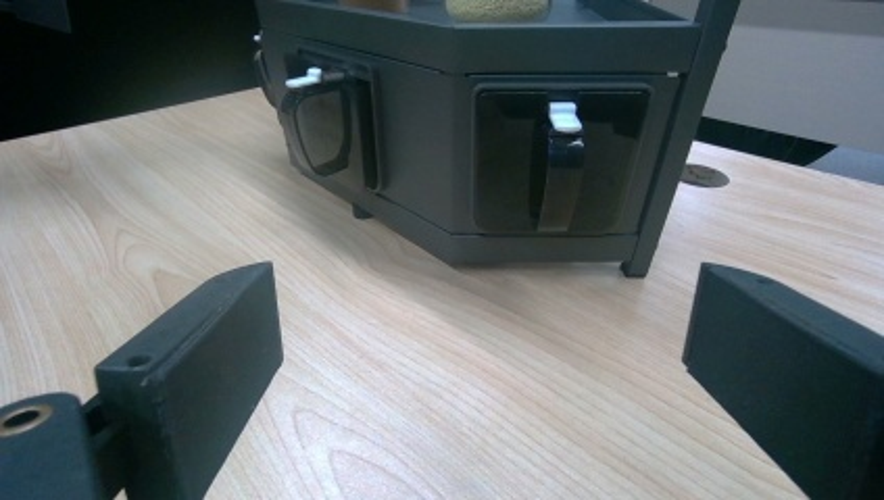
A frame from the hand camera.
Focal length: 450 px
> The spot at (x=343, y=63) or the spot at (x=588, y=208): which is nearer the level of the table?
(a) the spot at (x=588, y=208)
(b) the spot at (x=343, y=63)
a
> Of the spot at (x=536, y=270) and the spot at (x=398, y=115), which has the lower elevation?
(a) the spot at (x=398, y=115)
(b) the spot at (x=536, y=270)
b
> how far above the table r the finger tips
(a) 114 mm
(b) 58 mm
a
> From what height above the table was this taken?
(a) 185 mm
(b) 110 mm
a
